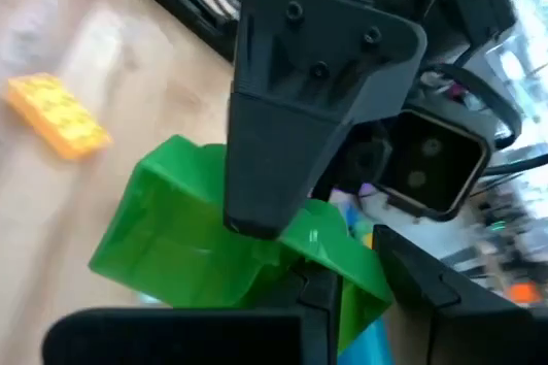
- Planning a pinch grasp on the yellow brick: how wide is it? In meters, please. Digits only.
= 0.037
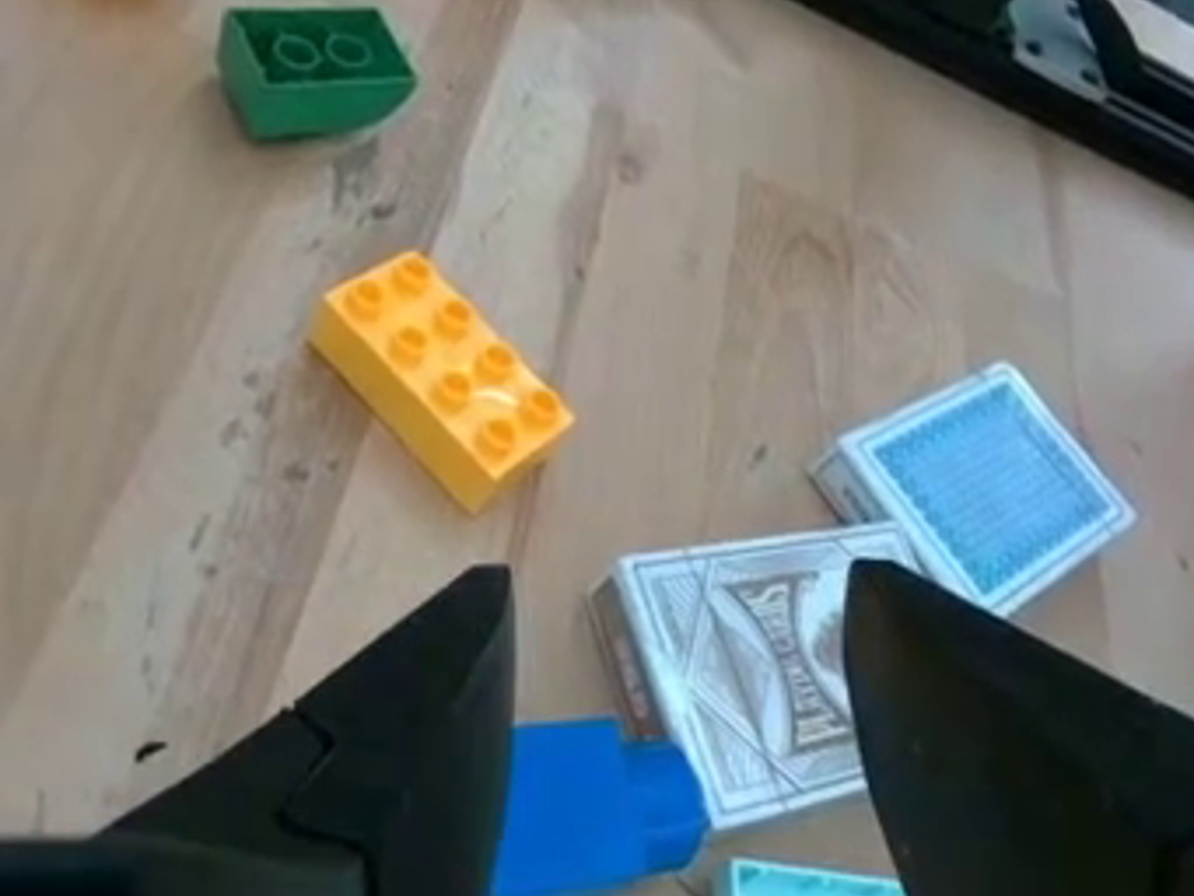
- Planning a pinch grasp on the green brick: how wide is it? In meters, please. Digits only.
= 0.038
